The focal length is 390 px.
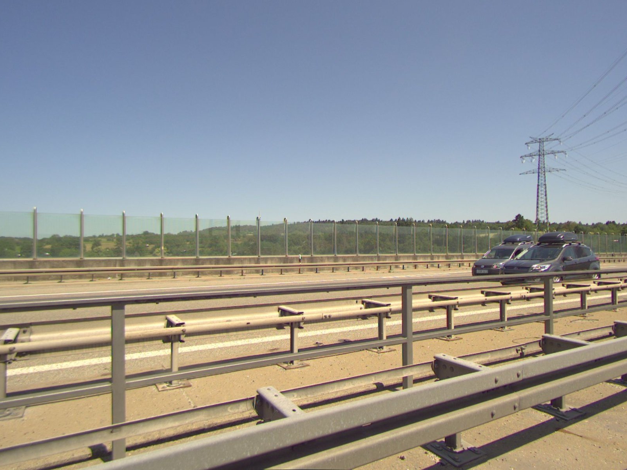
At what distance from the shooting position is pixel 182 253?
2249cm

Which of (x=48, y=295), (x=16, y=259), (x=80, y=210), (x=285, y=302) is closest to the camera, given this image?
(x=285, y=302)

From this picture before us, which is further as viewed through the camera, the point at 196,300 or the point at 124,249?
the point at 124,249

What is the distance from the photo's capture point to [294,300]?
10.8 meters

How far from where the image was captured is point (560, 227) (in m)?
45.1

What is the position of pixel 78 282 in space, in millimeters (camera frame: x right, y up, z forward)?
(-11198, -2179, 18154)

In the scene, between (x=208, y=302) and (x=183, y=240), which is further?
(x=183, y=240)

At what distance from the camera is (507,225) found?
39.9 m

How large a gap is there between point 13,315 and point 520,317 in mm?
10846

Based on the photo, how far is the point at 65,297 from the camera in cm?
1201

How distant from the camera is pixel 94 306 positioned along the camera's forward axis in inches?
398

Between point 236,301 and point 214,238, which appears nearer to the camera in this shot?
point 236,301

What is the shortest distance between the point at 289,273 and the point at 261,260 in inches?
91.3

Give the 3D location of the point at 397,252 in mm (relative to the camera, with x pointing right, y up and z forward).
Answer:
(6749, -1346, 31253)

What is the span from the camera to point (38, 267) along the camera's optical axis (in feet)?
58.4

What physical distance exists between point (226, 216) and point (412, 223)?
52.7 feet

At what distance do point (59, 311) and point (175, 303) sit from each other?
2.66m

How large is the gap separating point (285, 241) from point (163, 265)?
8.32m

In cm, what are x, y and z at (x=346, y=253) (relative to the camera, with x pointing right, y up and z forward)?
(245, -133, 2867)

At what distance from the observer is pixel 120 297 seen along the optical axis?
39.0ft

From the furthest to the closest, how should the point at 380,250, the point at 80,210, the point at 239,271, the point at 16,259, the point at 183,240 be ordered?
the point at 183,240 → the point at 380,250 → the point at 239,271 → the point at 80,210 → the point at 16,259

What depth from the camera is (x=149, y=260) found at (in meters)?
21.5

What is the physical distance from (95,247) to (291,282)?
1105cm
